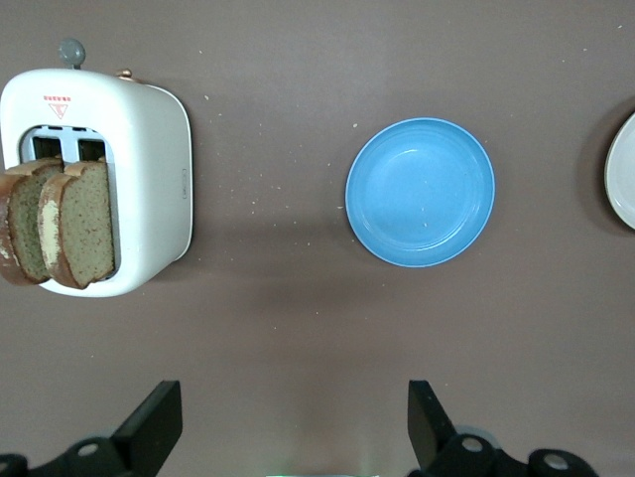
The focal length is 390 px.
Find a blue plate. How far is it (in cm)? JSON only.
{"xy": [420, 186], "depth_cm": 52.1}
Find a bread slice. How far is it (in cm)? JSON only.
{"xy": [23, 267], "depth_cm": 31.7}
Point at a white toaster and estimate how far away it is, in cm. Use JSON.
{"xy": [77, 114], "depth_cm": 34.5}
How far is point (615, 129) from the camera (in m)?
0.508
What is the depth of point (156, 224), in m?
0.404
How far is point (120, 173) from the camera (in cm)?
36.0
